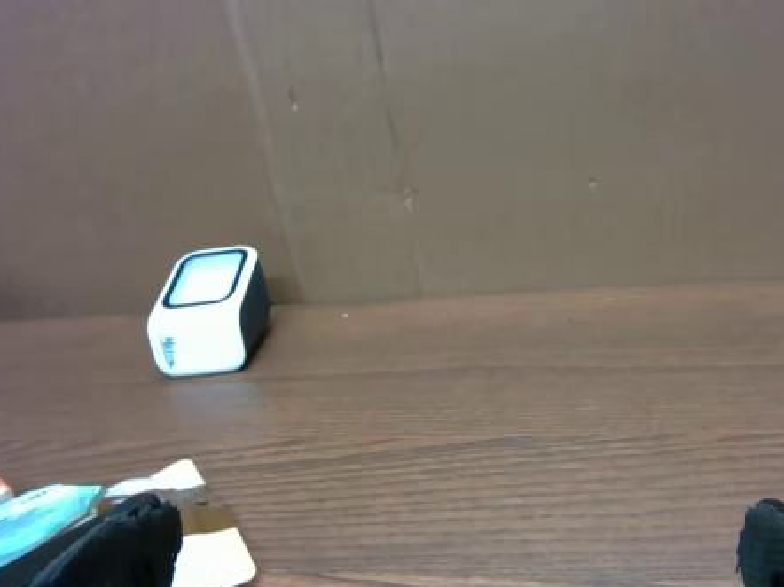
Work out how far left or right the teal packet at (x=11, y=529) is from the claw.
=> Left: 25.3 cm.
Up or down, and how much, to bring the fingers in line with the teal packet at (x=11, y=529) in the wrist camera picture?
=> Down: 16.5 cm.
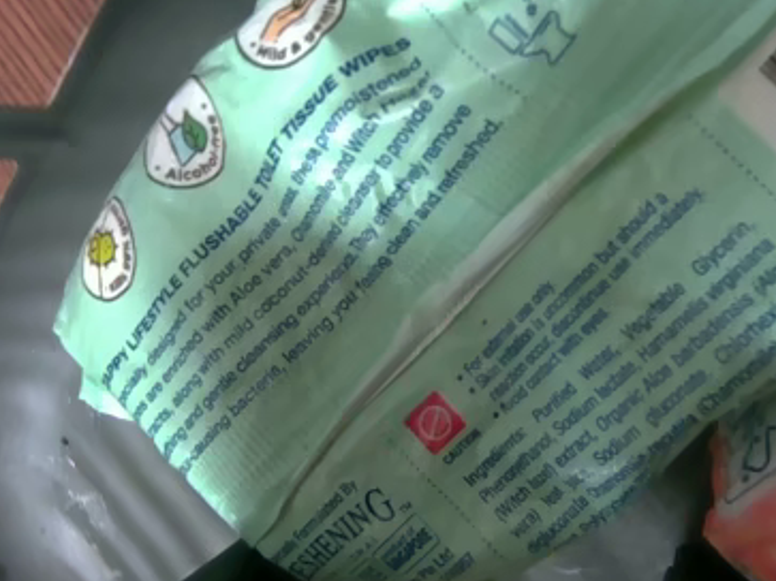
Work out how far left or right the white-and-green package at (x=638, y=233) is from the claw.
=> Right: 1.5 cm.
Up or down, and how much, to bring the fingers in line with the white-and-green package at (x=638, y=233) in the wrist camera picture?
=> Up: 5.3 cm.
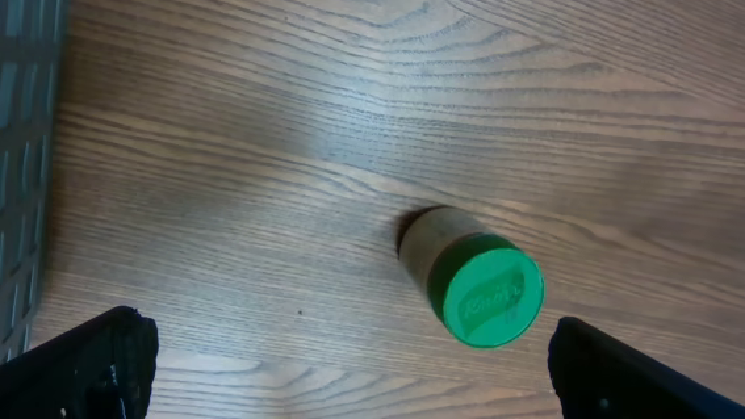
Work out how far left or right the jar at (x=476, y=275) is from the claw.
=> Right: 7.4 cm.
